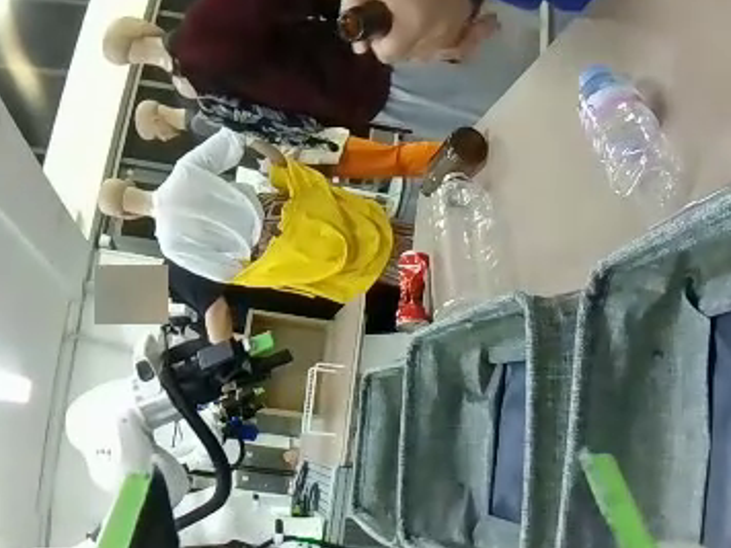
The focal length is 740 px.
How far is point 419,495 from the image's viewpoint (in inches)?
29.19

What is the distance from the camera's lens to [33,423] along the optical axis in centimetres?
479.8

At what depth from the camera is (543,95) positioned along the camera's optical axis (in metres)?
0.791

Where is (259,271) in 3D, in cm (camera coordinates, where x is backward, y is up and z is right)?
(-271.7, 0.8, -38.8)

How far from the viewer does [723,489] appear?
394 millimetres

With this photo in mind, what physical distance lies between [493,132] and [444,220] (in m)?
0.210

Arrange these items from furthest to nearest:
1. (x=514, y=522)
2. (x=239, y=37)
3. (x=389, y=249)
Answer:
(x=389, y=249), (x=239, y=37), (x=514, y=522)

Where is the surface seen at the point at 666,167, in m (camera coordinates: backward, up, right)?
(-0.524, 0.080, 0.225)

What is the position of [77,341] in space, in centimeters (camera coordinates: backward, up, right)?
(-555.9, -53.1, -227.0)

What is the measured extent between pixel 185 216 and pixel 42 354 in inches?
115.17

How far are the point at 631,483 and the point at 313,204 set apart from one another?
2.371m

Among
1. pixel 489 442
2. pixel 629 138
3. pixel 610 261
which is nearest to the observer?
pixel 610 261

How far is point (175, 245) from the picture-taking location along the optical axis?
8.700 feet

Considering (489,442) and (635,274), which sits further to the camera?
(489,442)

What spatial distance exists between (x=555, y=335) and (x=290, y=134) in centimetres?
199.7

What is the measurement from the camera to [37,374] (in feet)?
15.853

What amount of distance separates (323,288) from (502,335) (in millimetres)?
2121

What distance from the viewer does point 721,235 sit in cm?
35.7

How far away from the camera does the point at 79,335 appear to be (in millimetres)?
5579

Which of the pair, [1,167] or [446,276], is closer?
[446,276]

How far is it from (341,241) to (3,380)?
2.666 m

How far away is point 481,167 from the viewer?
3.183ft

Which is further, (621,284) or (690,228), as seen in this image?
(621,284)
